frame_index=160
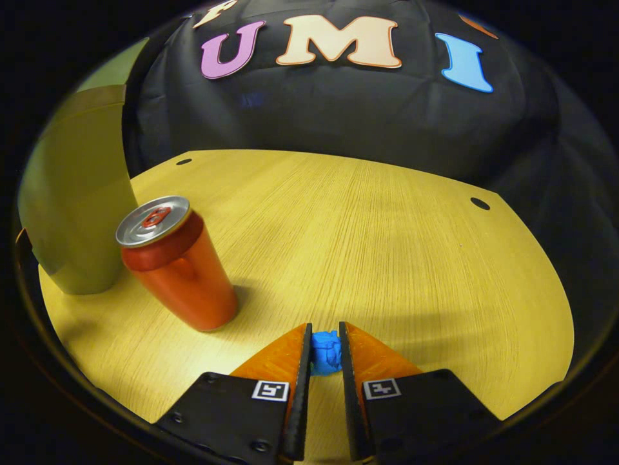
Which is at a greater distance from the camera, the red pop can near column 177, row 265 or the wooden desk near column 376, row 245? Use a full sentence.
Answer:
Of the red pop can near column 177, row 265 and the wooden desk near column 376, row 245, the more distant from the viewpoint is the wooden desk.
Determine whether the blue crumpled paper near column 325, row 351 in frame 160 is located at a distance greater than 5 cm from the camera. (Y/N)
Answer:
Y
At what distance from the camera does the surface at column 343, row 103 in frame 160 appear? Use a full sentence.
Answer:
Seen from the camera, the surface at column 343, row 103 in frame 160 lies at a depth of 45.7 cm.
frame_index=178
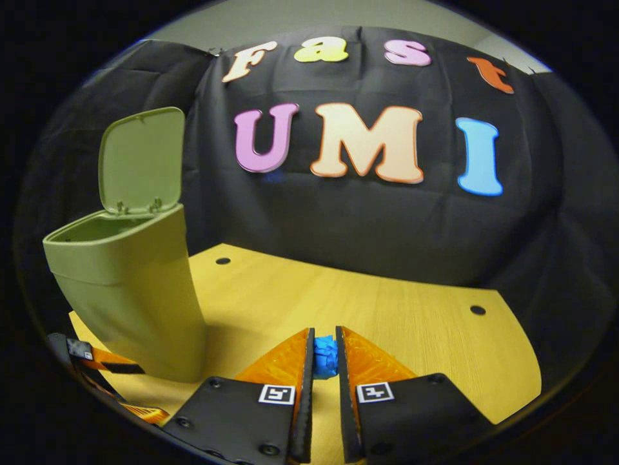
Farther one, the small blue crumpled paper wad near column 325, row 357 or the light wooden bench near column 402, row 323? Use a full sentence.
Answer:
Between the small blue crumpled paper wad near column 325, row 357 and the light wooden bench near column 402, row 323, the object deeper in the scene is the light wooden bench.
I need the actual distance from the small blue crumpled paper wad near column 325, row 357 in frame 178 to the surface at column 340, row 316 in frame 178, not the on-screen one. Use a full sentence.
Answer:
Measured point to point, the small blue crumpled paper wad near column 325, row 357 in frame 178 and the surface at column 340, row 316 in frame 178 are 35.3 cm apart.
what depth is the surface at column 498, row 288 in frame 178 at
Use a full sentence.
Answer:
The camera sees the surface at column 498, row 288 in frame 178 at a depth of 48.0 cm.
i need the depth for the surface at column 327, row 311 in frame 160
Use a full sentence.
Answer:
The distance between the lens and the surface at column 327, row 311 in frame 160 is 17.6 cm.
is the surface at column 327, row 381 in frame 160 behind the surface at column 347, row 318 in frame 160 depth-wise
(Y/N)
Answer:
N
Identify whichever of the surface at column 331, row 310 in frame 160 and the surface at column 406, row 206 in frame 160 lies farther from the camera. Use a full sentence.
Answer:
Of the surface at column 331, row 310 in frame 160 and the surface at column 406, row 206 in frame 160, the camera is farther from the surface at column 406, row 206 in frame 160.
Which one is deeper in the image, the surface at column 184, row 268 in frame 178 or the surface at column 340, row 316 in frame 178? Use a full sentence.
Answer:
From the camera's viewpoint, the farther of the surface at column 340, row 316 in frame 178 and the surface at column 184, row 268 in frame 178 is the surface at column 340, row 316 in frame 178.
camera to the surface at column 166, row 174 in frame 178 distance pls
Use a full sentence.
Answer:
From the look of it, the surface at column 166, row 174 in frame 178 is 26.3 cm from the camera.
